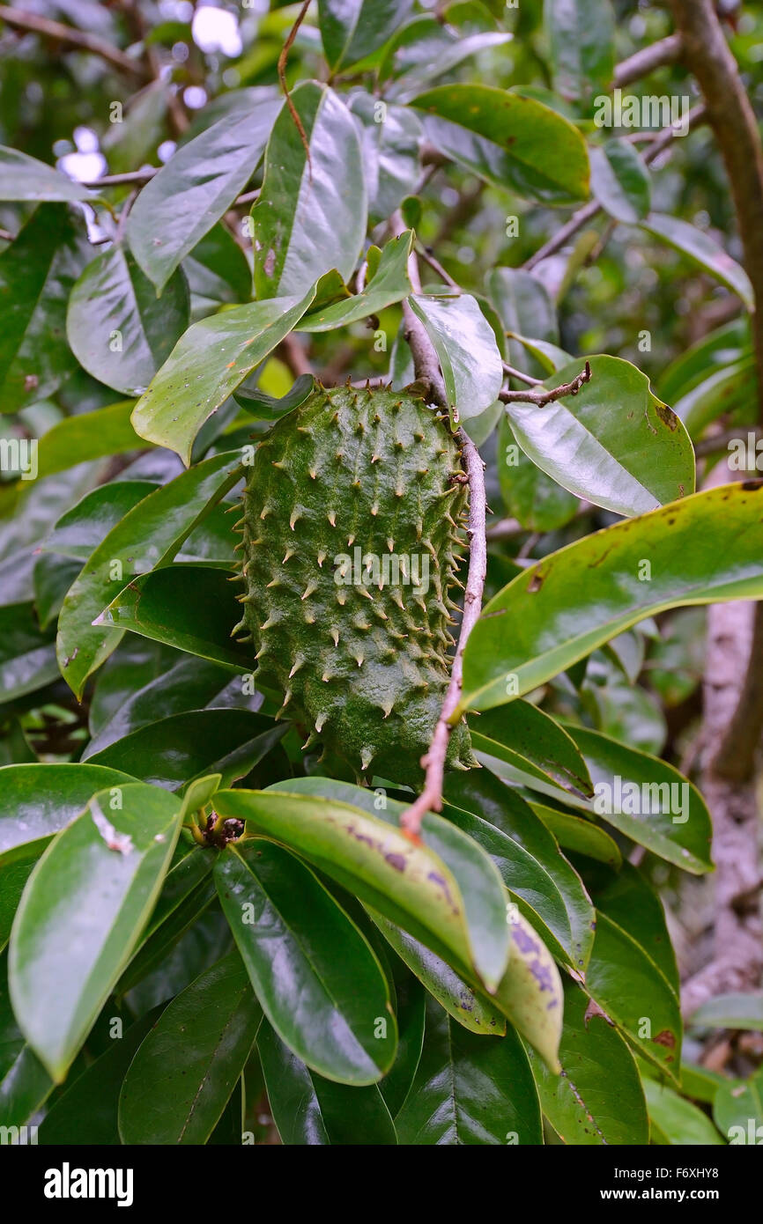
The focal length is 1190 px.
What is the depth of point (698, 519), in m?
0.51
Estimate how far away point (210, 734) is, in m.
0.66
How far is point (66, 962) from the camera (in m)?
0.42
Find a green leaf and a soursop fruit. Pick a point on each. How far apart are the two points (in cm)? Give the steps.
Green leaf: at (87, 916), depth ≈ 44.1 cm
Soursop fruit: at (355, 573), depth ≈ 59.8 cm
Gap in the image plane ≈ 16.3 cm
Depth gap = 59.8 − 44.1 = 15.7 cm
Straight-line distance = √(gap in the image plane² + depth gap²) = √(16.3² + 15.7²) = 22.6 cm
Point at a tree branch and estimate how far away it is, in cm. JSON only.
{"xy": [476, 561], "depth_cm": 51.6}
